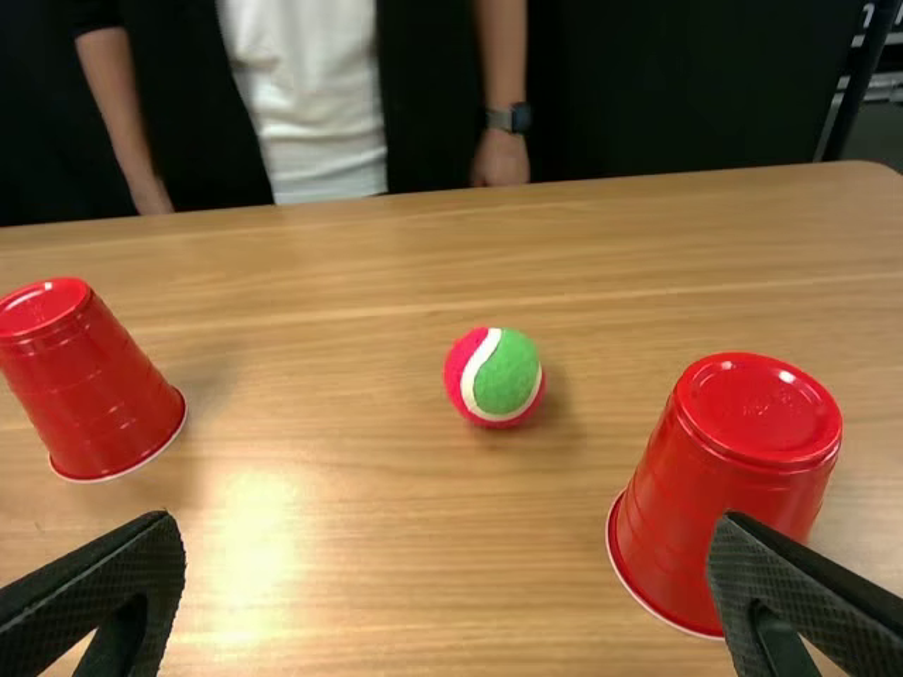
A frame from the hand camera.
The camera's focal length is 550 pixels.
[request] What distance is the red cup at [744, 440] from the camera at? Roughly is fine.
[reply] roughly 8 inches
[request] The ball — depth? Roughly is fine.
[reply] roughly 13 inches
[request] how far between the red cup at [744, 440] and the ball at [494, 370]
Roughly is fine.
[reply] roughly 6 inches
